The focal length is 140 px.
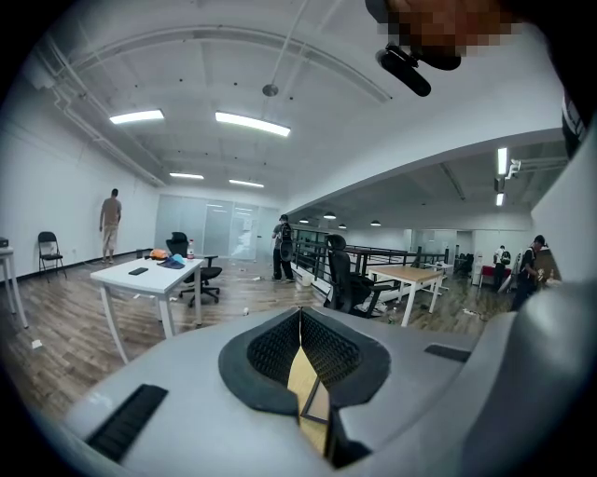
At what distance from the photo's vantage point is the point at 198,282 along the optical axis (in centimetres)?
129.3

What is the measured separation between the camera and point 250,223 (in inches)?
228.89

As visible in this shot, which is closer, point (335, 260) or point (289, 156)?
point (335, 260)

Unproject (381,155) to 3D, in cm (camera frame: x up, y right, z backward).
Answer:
(123.2, 122.1, -174.1)

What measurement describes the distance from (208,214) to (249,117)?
4.58m

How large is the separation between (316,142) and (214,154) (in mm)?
3524

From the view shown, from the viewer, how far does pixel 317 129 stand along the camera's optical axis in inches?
111.59

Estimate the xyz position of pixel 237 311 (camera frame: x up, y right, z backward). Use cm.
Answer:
(-105.4, -88.5, -178.2)

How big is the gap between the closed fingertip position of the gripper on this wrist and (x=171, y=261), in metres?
1.47

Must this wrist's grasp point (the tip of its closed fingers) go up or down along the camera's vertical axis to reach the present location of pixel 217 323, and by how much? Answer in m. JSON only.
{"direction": "down", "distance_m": 0.996}

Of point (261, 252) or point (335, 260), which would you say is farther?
point (261, 252)

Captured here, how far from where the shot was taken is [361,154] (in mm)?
2135

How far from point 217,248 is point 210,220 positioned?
118.0 cm

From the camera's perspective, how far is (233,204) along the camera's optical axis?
551.1 cm

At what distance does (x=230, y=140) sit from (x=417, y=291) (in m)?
6.74

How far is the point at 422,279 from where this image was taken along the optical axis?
1434 millimetres

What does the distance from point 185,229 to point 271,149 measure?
450.3 cm

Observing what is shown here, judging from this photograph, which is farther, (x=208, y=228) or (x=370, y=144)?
(x=208, y=228)

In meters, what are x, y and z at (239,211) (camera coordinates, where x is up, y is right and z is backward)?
(1.095, -2.534, -5.613)

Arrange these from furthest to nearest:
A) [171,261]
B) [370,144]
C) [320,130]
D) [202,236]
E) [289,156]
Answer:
[202,236]
[289,156]
[320,130]
[370,144]
[171,261]

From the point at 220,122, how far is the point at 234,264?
4.30 m

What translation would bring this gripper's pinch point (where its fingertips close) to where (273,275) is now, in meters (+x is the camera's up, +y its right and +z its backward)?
(-0.950, -0.697, -3.555)

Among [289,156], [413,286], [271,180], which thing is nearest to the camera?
[413,286]

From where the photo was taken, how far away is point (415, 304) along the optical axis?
7.465ft

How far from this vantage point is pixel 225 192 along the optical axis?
535.7 centimetres

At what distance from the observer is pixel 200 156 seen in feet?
13.51

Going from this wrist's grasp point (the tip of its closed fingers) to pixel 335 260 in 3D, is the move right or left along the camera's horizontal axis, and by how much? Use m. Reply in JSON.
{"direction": "right", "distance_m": 0.354}
